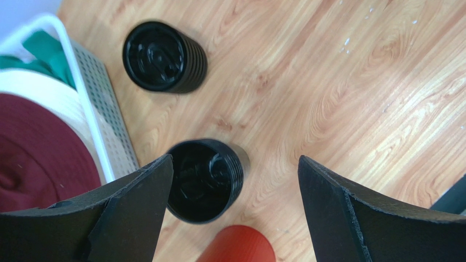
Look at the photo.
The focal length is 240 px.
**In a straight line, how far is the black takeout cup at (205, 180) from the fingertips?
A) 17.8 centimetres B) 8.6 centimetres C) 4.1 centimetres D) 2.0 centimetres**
A) 17.8 centimetres

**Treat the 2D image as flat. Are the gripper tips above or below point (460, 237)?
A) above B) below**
A) above

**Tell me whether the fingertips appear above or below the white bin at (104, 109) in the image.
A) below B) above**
A) below

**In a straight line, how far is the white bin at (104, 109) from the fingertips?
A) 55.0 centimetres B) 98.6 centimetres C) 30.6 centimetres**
C) 30.6 centimetres

